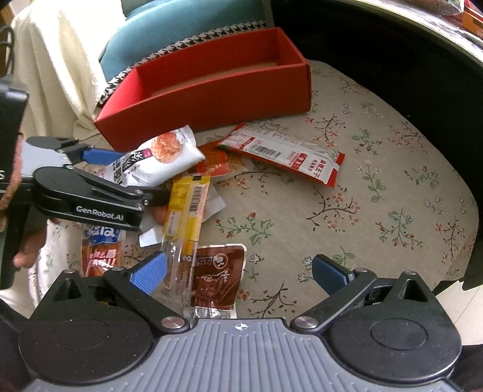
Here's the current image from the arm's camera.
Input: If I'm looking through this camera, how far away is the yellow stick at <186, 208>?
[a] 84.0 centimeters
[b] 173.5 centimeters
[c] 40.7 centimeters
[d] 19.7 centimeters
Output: d
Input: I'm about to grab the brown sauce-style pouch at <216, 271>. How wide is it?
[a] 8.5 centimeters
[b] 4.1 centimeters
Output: b
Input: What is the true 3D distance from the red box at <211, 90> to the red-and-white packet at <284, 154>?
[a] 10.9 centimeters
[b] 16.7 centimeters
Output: a
